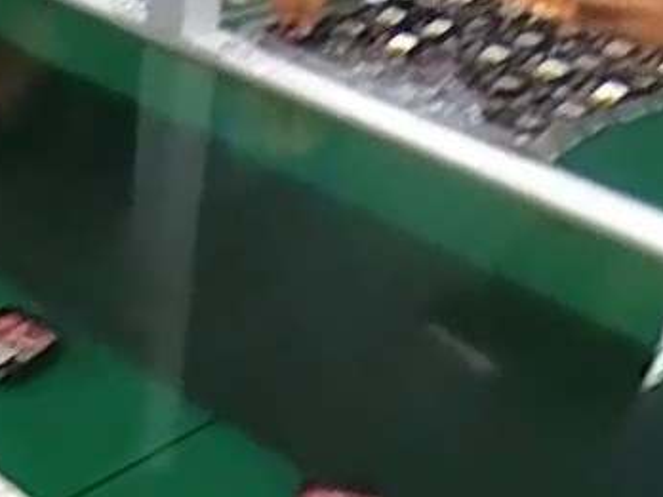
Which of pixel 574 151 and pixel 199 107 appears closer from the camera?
pixel 574 151

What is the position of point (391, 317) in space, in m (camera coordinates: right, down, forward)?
(0.053, 0.061, 1.167)

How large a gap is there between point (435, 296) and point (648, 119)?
1.024ft

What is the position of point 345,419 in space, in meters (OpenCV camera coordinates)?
(0.013, 0.160, 1.226)

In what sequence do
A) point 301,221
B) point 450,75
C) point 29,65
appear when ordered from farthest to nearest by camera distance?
point 29,65 > point 301,221 > point 450,75

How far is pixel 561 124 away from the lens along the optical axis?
2.865 feet

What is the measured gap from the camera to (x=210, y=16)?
0.959 metres

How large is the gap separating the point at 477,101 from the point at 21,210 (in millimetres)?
1282

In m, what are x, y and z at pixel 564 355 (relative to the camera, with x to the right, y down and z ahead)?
(0.207, 0.095, 1.183)

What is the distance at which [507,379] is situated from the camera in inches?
47.37

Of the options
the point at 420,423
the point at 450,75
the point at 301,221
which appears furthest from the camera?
the point at 420,423

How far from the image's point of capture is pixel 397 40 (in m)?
0.982

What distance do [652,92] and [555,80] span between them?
2.93 inches

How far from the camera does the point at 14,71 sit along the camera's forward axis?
187.0 cm

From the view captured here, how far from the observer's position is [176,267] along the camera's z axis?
1.068 meters

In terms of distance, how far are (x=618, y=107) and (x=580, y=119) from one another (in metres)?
0.043

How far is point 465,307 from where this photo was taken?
1.168m

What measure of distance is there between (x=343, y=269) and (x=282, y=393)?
0.145m

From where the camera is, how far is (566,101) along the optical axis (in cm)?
91.1

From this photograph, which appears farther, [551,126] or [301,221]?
[301,221]

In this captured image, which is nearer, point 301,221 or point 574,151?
point 574,151

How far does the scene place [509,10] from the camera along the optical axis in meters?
1.081

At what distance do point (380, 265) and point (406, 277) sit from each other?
0.092ft
